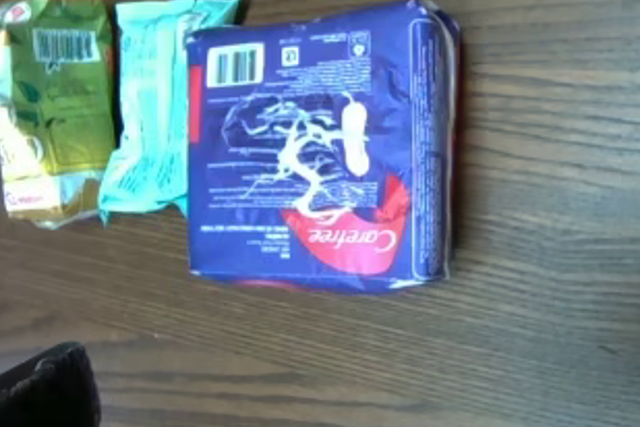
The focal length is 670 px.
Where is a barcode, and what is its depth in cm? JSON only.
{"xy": [65, 46], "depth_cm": 34.8}
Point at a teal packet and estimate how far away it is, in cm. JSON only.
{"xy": [143, 183], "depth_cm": 36.1}
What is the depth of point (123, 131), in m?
0.377
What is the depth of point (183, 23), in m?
0.365
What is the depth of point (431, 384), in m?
0.325
